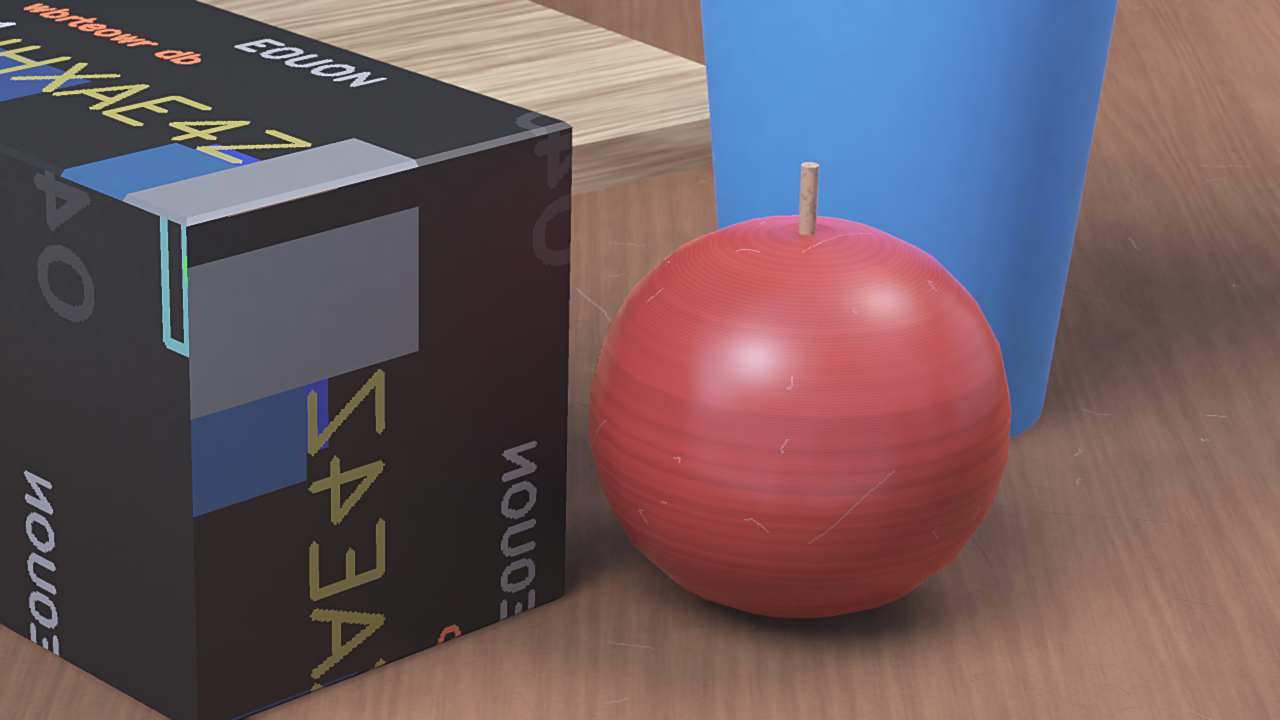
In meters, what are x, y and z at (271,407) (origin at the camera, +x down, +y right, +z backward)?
(0.006, -0.049, -0.458)

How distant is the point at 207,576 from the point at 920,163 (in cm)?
14.4

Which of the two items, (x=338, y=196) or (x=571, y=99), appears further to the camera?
(x=571, y=99)

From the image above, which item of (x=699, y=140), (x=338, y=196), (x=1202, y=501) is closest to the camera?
(x=338, y=196)

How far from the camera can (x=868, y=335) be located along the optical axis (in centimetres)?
47.7

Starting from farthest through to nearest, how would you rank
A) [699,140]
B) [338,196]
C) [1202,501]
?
[699,140]
[1202,501]
[338,196]

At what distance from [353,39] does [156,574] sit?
1.012 feet

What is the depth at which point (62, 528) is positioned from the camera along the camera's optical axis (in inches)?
18.80

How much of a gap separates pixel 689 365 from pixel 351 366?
4.8cm

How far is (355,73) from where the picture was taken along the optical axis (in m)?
0.503

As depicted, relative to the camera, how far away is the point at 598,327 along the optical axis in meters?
0.619

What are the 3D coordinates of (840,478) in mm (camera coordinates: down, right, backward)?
(16, 28, -475)

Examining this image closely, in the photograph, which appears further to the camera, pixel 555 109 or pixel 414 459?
pixel 555 109

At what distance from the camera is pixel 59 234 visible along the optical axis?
0.461 metres

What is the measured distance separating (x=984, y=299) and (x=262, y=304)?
0.485 feet

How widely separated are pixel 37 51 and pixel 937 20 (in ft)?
0.449

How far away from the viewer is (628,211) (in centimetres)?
68.1

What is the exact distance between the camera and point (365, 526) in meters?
0.476

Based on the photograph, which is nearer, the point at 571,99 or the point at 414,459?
the point at 414,459

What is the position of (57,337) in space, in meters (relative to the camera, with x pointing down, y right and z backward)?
(-0.003, -0.079, -0.467)

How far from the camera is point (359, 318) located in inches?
18.30

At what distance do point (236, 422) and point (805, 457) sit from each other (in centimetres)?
7.9

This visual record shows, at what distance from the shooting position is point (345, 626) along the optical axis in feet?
1.571
